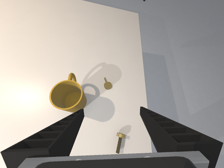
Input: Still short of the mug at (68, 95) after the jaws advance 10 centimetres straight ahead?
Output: Yes.
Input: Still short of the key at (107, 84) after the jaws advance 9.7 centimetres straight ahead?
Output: Yes.
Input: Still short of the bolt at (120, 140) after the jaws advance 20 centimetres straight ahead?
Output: No.
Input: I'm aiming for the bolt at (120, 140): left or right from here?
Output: Right.
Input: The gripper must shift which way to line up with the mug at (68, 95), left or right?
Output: Left.
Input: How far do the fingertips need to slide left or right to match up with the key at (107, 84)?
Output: Left 0.5 inches.
